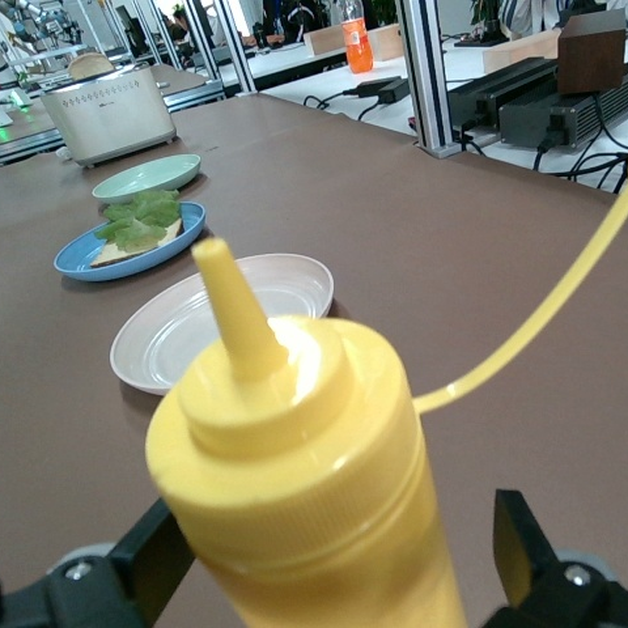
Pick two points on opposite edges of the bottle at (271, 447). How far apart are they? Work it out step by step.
Real size ≈ 5.5 cm
Endpoints: (151, 474), (417, 415)
Apparent size = sqrt((417 - 151)^2 + (474 - 415)^2) = 272 px
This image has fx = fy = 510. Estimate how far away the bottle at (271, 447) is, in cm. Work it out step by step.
Depth = focal length * real size / apparent size = 510 * 5.5 / 272 = 10.3 cm
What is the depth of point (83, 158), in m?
1.190
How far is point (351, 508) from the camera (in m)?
0.097
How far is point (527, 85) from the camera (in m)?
0.783
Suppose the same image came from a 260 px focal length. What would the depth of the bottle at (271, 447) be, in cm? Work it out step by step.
Depth = focal length * real size / apparent size = 260 * 5.5 / 272 = 5.3 cm
